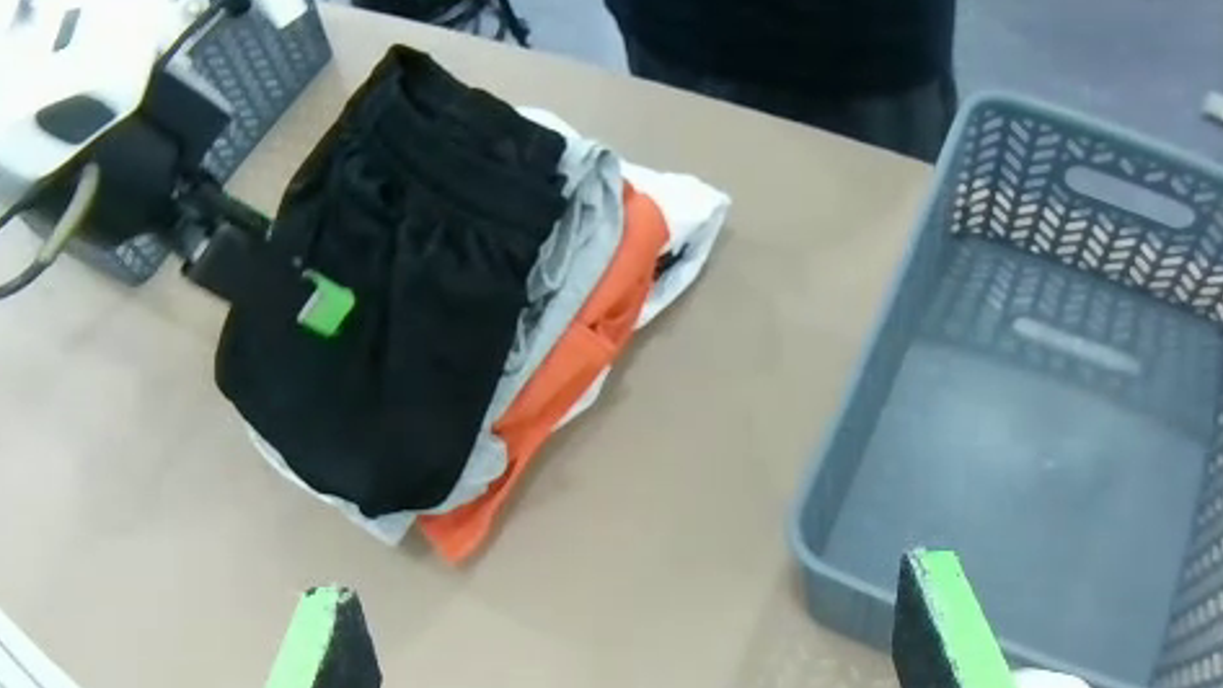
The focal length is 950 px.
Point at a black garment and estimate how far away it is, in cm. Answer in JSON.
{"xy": [425, 205], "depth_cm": 46.4}
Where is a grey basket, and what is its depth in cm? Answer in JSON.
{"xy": [1074, 399], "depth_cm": 54.4}
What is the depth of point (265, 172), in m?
0.711
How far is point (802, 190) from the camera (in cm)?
64.7
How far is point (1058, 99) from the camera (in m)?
1.859
